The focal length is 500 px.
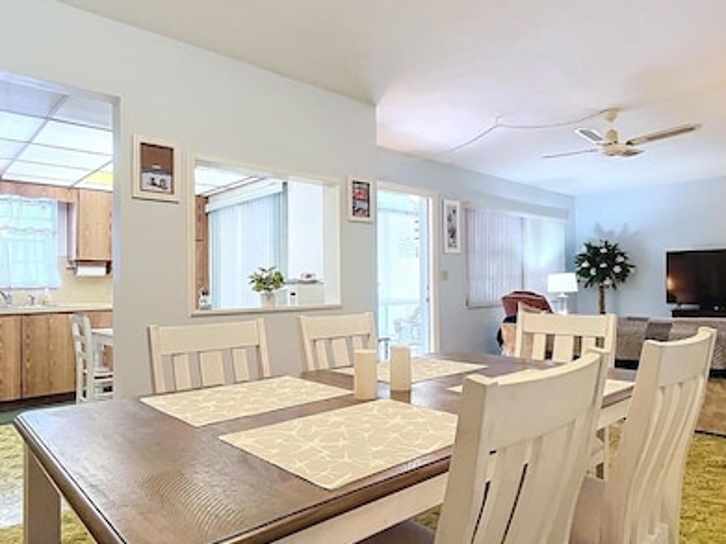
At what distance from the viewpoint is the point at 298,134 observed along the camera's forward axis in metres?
3.43

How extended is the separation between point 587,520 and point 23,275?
18.1 ft

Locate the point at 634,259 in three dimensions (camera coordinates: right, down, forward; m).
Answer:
(3.85, -0.17, 7.39)

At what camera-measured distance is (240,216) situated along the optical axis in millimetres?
5959

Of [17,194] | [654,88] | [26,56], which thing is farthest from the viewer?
[17,194]

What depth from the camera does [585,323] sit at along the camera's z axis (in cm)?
214

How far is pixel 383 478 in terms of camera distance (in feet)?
2.86

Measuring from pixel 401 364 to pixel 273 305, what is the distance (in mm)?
1946

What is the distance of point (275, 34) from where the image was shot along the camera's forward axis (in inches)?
110

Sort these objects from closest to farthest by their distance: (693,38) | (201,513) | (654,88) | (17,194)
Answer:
(201,513), (693,38), (654,88), (17,194)

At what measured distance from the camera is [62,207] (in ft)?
17.2

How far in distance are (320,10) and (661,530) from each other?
8.39 feet

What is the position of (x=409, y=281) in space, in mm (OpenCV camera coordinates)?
(525, 117, 5907)

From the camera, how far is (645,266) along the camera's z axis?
731 centimetres

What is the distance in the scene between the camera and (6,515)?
222 centimetres

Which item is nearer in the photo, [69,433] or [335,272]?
[69,433]

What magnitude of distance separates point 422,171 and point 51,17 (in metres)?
3.83

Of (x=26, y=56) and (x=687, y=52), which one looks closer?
(x=26, y=56)

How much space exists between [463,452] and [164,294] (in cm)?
239

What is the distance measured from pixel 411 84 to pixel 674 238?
5340 mm

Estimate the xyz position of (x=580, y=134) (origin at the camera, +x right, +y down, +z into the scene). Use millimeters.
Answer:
(1913, -1211, 4591)

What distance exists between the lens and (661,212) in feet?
23.6

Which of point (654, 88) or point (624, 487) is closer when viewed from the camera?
point (624, 487)
